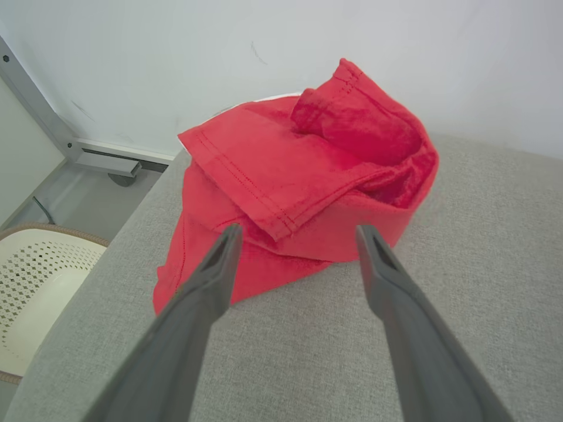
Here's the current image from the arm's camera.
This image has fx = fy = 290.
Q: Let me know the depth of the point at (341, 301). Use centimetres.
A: 21.7 centimetres, roughly.
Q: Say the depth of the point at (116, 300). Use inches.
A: 9.7 inches from the camera.
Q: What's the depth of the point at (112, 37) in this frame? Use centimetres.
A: The camera is 50.3 centimetres from the point at (112, 37).
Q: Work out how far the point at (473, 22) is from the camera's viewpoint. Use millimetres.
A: The camera is 334 millimetres from the point at (473, 22).
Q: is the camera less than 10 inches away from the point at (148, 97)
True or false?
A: False.
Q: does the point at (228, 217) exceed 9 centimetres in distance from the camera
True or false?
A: True.
